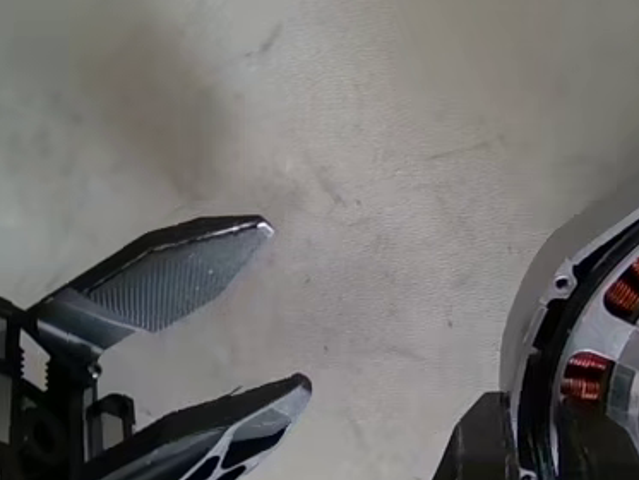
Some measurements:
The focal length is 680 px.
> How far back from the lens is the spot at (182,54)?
The distance between the lens and the spot at (182,54) is 18.5 cm.
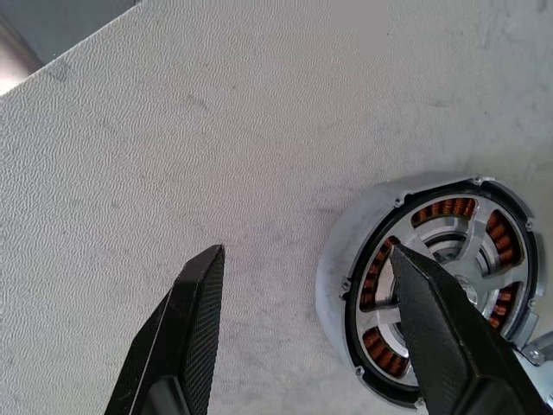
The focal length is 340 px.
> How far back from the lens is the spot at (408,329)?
The distance between the lens and the spot at (408,329) is 9.3 cm.
